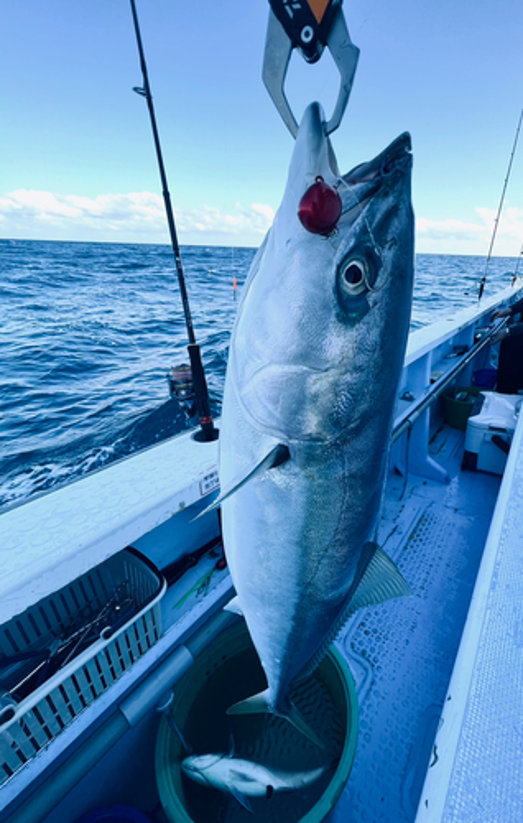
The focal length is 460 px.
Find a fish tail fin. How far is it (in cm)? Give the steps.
Pixel: (268, 708)
Opposite edges: (242, 700), (323, 744)
Apparent span = sqrt((323 - 242)^2 + (744 - 700)^2) = 92 px
True span ≈ 14.0 cm
Depth = focal length * true span / apparent span = 460 * 14.0 / 92 = 70.0 cm
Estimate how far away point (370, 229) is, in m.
0.466
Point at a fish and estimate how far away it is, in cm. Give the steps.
Pixel: (318, 410)
Opposite edges: (283, 716), (318, 104)
Apparent span = sqrt((318 - 283)^2 + (716 - 104)^2) = 613 px
True span ≈ 67.9 cm
Depth = focal length * true span / apparent span = 460 * 67.9 / 613 = 51.0 cm
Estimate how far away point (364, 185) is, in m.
0.469
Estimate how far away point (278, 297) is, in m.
0.484
